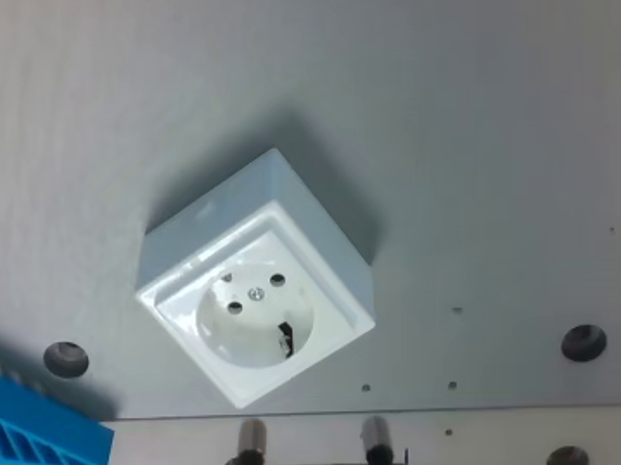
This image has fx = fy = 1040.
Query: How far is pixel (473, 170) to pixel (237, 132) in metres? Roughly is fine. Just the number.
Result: 0.09
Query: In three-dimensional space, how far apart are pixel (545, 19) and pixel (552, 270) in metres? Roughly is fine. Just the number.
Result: 0.10
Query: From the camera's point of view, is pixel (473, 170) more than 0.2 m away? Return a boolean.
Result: true
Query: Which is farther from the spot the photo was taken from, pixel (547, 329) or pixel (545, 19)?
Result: pixel (547, 329)
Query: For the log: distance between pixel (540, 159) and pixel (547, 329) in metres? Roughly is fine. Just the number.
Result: 0.07
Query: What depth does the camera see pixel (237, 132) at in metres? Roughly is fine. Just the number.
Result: 0.38
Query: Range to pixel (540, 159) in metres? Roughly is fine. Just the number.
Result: 0.39
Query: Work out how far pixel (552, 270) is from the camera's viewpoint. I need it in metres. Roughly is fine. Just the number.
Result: 0.41
